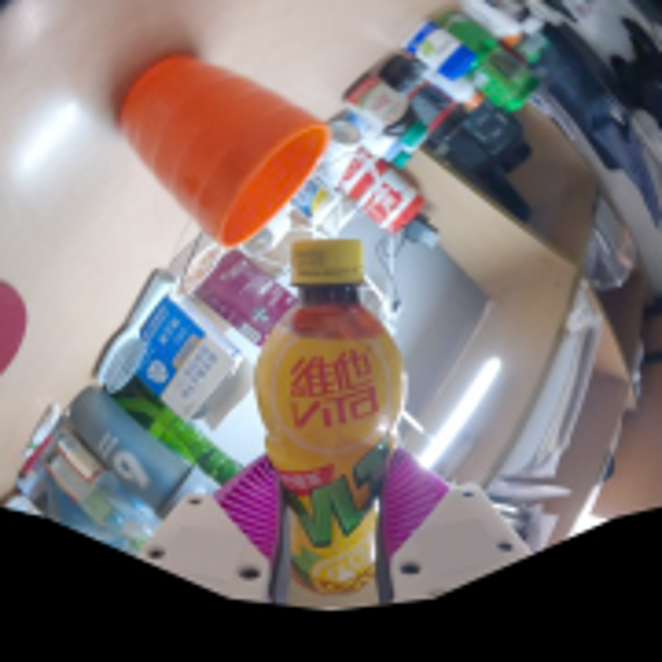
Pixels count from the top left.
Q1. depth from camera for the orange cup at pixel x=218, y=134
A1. 10.0 centimeters.

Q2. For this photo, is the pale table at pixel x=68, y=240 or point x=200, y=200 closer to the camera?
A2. Point x=200, y=200.

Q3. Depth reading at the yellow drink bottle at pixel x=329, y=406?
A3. 9.6 centimeters.

